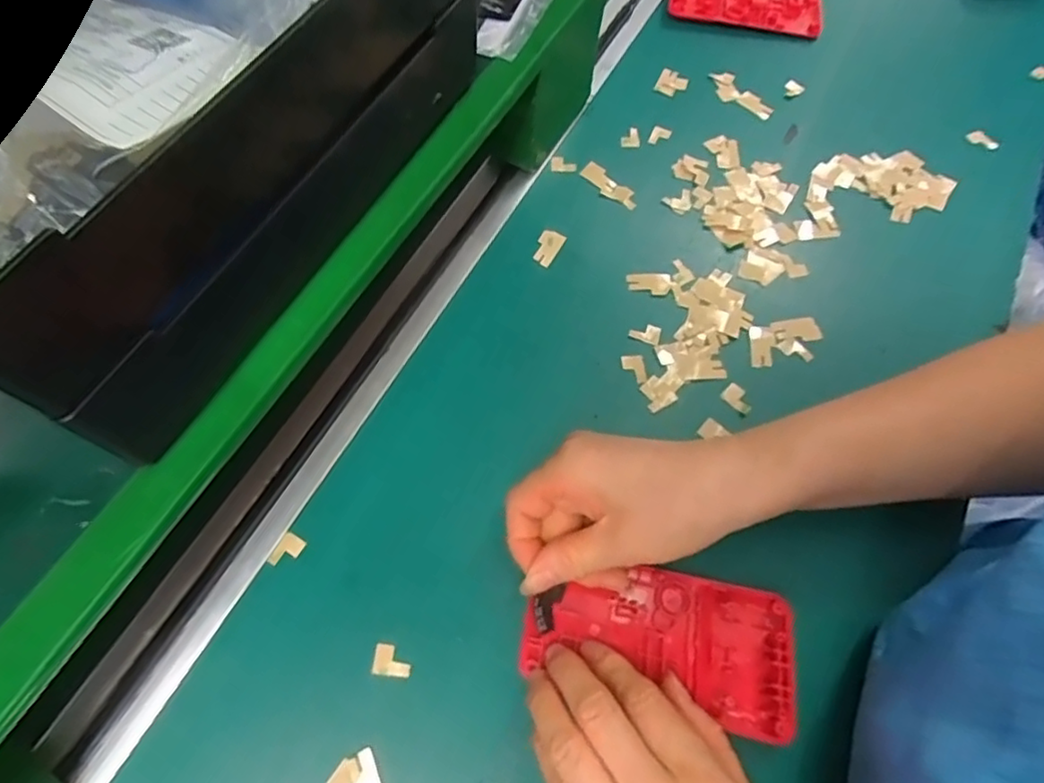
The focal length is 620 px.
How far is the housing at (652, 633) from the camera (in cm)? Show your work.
Edge pixels: (526, 603), (796, 675)
Actual size ≈ 13.4 cm
Size in the image = √((796 - 526)² + (675 - 603)²) = 279 px
Distance = focal length × actual size / size in the image = 620 × 13.4 / 279 = 29.8 cm
